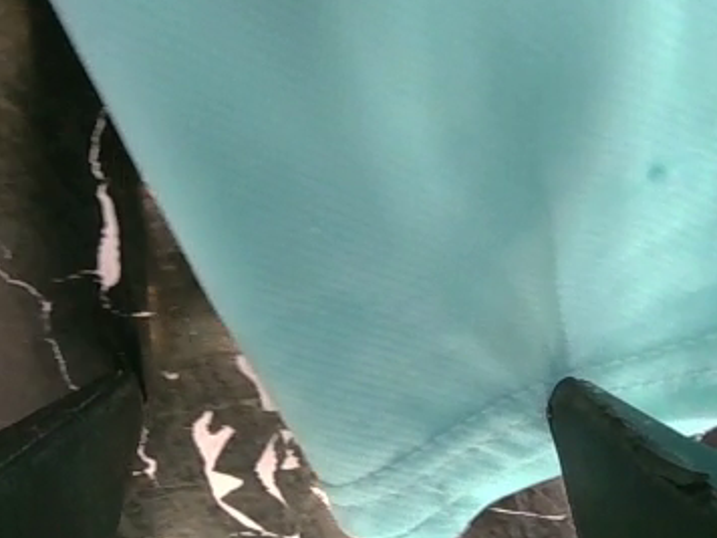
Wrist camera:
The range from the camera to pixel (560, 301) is fourteen centimetres.
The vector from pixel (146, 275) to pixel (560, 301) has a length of seven centimetres.
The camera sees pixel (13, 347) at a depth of fourteen centimetres.
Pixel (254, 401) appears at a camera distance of fifteen centimetres.
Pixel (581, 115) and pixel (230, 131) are five centimetres apart.
